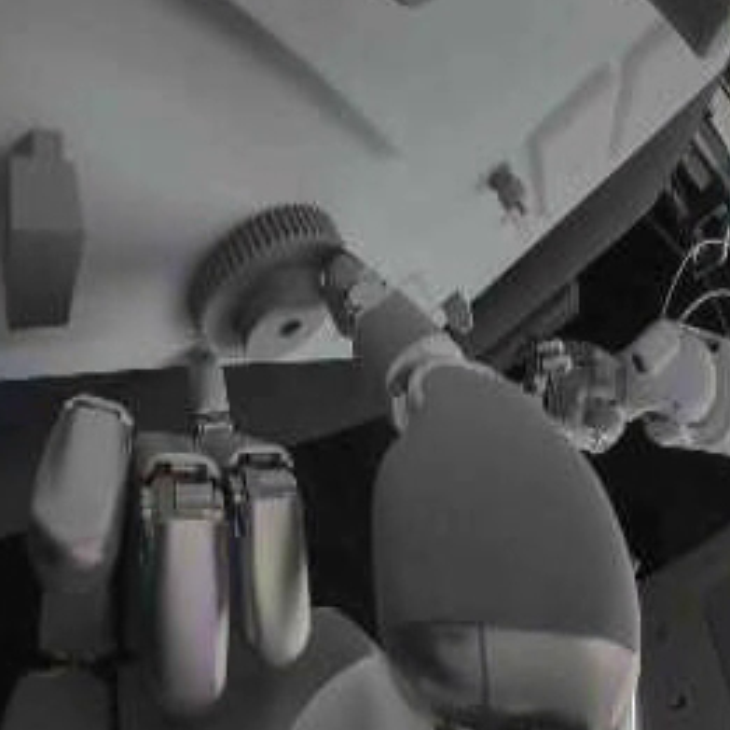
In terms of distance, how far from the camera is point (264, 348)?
0.13m

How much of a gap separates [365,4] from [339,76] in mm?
14

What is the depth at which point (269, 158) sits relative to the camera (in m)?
0.10

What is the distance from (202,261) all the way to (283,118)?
4.5 cm

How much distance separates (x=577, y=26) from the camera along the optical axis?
0.11 metres

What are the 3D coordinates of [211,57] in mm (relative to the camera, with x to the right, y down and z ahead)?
(-30, -53, 65)

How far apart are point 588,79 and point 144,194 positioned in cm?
18.9

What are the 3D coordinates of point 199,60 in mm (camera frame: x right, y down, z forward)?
(-32, -52, 64)

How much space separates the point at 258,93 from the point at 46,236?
5.5cm

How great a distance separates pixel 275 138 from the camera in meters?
0.09

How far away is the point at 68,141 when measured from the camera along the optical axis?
2.21 inches

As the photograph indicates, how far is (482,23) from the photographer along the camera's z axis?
8.5cm

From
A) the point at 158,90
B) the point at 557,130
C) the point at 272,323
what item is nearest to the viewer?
the point at 158,90

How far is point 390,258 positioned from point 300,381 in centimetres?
10.9

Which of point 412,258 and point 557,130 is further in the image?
point 412,258

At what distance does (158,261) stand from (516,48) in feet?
0.40

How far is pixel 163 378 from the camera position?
0.15 metres

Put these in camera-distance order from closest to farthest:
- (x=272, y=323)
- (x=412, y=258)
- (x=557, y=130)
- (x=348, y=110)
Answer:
1. (x=348, y=110)
2. (x=272, y=323)
3. (x=557, y=130)
4. (x=412, y=258)

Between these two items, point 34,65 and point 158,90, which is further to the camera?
point 158,90

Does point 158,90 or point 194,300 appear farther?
point 194,300

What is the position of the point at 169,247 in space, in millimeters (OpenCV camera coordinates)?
(-56, -28, 98)

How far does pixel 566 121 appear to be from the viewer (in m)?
0.15

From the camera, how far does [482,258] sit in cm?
26.9
